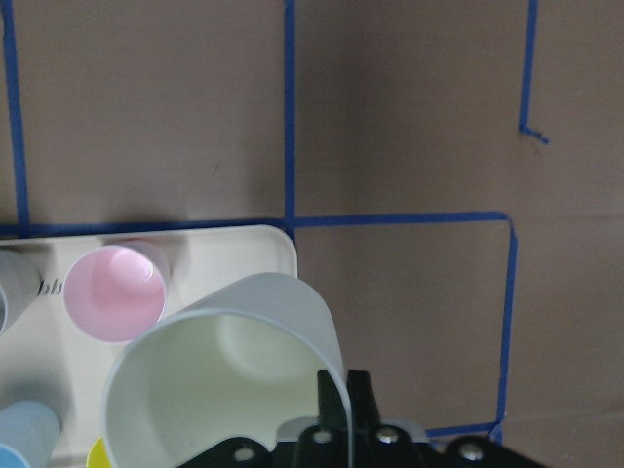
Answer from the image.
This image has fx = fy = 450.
Which object has the greater depth, the spot at [330, 318] or the spot at [492, 388]?
Answer: the spot at [492, 388]
The spot at [492, 388] is how far from the spot at [326, 292]?
Answer: ~22.7 cm
distance from camera to the spot at [49, 124]?
Answer: ~39.6 cm
the spot at [395, 64] further than 60 cm from cam
Answer yes or no.
Answer: no
